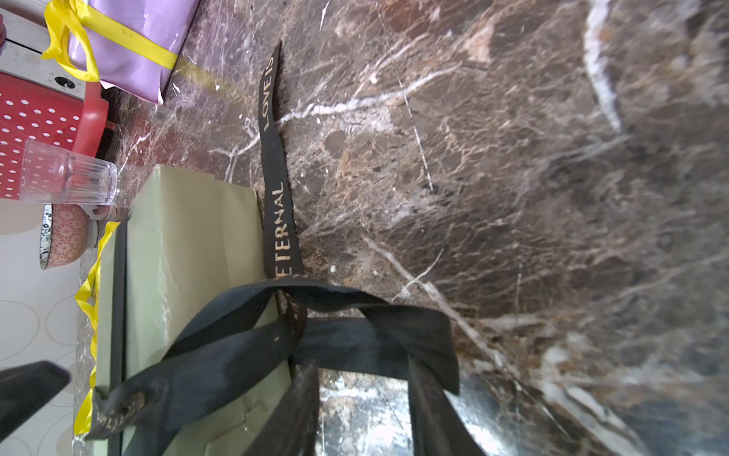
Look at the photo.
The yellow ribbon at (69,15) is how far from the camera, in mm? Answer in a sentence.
Along the camera's viewing axis, the yellow ribbon at (69,15) is 243 mm out.
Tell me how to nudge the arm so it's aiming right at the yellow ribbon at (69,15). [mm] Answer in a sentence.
Lining up the fingers on the yellow ribbon at (69,15) means moving them 282 mm to the left and 147 mm up.
